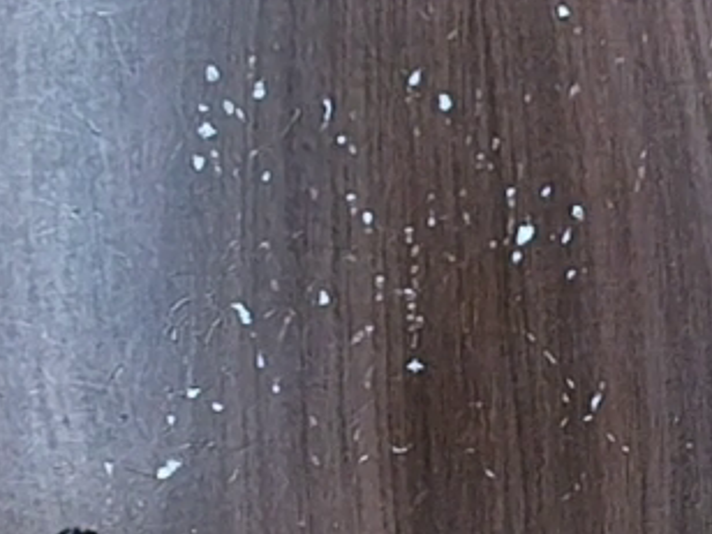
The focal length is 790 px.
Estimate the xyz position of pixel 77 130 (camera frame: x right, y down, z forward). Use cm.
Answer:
(-7.5, -3.5, 19.9)

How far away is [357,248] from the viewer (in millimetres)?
201

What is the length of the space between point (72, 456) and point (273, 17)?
0.426 feet

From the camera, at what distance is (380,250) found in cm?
20.1

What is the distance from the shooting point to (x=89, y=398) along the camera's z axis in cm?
20.1

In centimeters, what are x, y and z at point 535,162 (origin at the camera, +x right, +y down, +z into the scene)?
(4.7, -2.7, 20.1)

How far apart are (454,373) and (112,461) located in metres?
0.095

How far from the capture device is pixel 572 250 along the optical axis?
0.202 meters

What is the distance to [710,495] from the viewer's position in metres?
0.205

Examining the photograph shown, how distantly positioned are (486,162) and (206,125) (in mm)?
73

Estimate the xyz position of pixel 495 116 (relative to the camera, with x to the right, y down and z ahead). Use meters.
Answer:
(0.037, -0.039, 0.200)

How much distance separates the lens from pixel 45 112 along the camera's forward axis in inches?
7.80

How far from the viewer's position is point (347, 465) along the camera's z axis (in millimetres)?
203

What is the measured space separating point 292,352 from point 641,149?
0.353 feet

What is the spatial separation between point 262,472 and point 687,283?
0.412ft

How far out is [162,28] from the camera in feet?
0.650

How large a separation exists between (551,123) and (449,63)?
1.24 inches

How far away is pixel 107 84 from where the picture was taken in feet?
0.650
